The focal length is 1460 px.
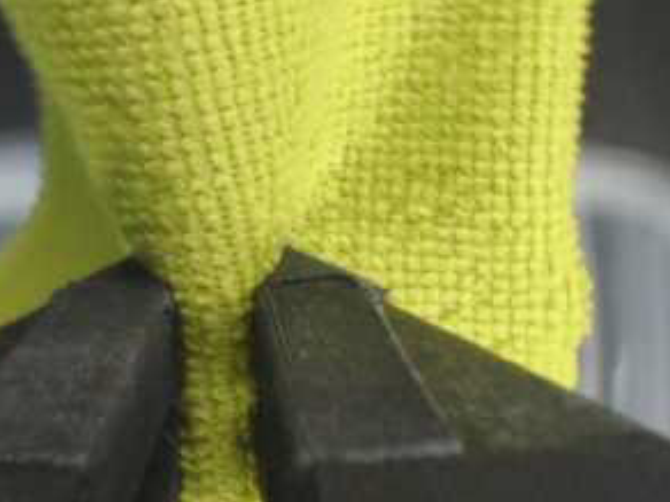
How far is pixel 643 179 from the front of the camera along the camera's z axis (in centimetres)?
33.4

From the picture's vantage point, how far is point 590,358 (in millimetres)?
344

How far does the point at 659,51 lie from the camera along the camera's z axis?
33.0 cm

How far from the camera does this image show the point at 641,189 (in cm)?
33.1
